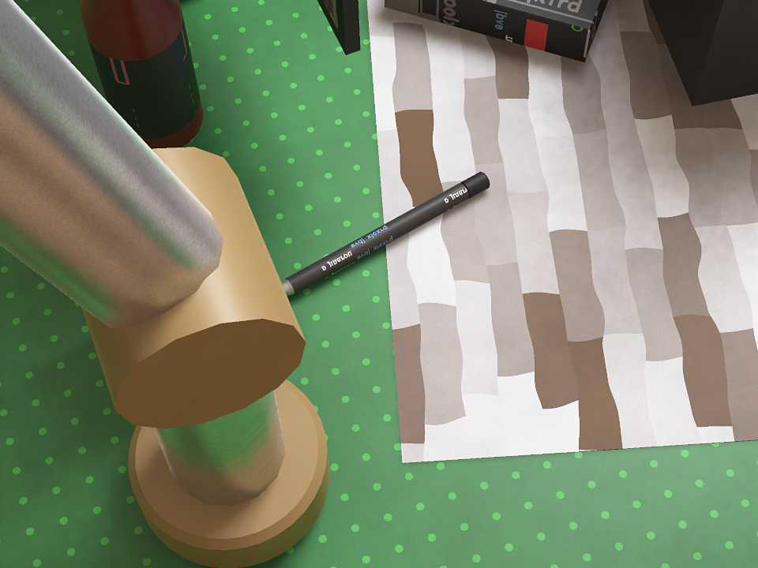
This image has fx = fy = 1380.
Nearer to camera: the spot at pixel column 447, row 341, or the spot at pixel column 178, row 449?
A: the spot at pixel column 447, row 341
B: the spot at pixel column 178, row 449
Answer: B
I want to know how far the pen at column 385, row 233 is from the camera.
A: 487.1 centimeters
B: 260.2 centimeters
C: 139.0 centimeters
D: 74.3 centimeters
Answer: D
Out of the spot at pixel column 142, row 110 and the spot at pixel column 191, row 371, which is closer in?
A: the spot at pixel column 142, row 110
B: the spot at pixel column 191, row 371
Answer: B
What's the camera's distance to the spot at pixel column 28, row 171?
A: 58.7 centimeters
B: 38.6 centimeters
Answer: B
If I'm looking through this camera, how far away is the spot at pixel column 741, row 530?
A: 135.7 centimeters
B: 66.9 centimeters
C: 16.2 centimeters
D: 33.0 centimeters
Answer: B
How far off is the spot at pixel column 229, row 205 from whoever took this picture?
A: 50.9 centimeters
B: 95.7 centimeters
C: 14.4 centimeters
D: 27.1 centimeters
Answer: A
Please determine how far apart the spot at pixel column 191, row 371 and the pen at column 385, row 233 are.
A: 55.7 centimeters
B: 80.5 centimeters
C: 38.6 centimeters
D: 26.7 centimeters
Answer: D
